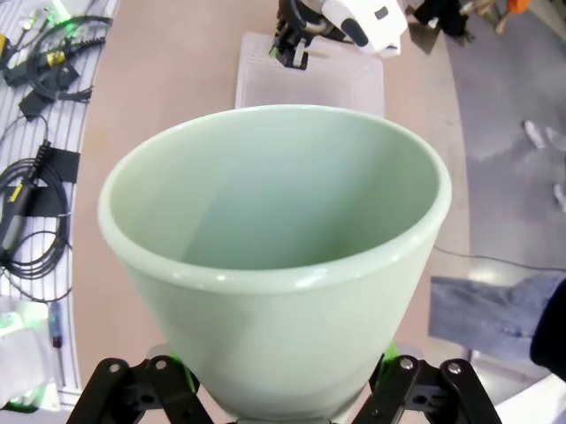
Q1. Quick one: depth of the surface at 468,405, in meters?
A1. 0.072 meters

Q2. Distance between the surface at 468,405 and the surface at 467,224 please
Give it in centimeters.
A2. 183.7 centimeters

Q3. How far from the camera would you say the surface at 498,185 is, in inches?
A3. 68.1 inches

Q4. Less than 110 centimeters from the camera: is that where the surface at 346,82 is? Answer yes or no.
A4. yes

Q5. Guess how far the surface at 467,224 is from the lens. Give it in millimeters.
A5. 1627 millimeters

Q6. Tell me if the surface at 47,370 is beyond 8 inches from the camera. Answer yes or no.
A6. yes

